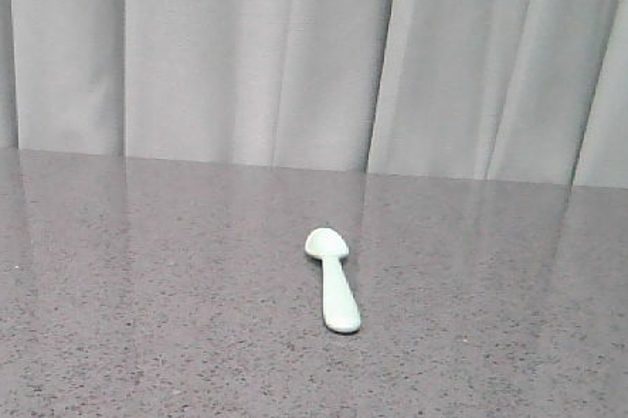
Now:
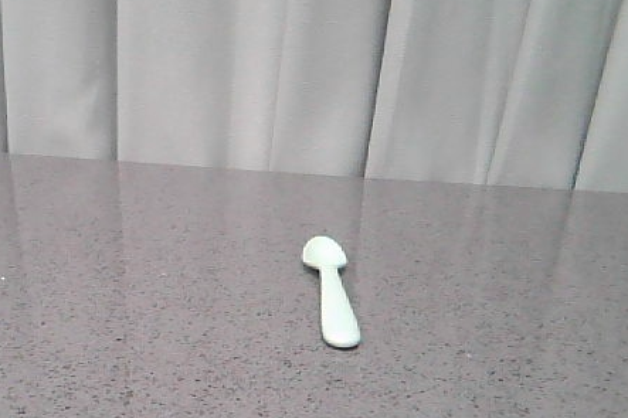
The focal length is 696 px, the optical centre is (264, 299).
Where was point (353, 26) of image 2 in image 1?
[356, 24]
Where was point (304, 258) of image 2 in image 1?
[306, 249]
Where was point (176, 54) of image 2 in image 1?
[182, 52]
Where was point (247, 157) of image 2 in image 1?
[251, 153]
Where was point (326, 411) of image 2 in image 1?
[328, 391]
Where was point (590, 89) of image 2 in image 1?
[588, 87]
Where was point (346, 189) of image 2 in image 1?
[348, 183]
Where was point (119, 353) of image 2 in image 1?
[130, 336]
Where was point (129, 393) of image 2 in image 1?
[140, 373]
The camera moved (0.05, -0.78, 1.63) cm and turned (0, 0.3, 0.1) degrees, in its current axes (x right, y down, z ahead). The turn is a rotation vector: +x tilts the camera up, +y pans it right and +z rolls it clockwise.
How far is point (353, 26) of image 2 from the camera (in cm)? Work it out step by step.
Same point in image 1: (356, 24)
Lens distortion: small
Without the rotation = (356, 24) rotated by (0, -0.3, -0.1) degrees = (352, 24)
Shift in y = 24 - 26 = -2 px, too small to triangulate
Depth by eye ≈ 71.7 cm
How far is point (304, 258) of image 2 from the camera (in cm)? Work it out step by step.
Same point in image 1: (306, 249)
Lens distortion: small
Without the rotation = (306, 249) rotated by (0, -0.3, -0.1) degrees = (302, 249)
Shift in y = 249 - 258 = -9 px, too small to triangulate
Depth by eye ≈ 51.3 cm
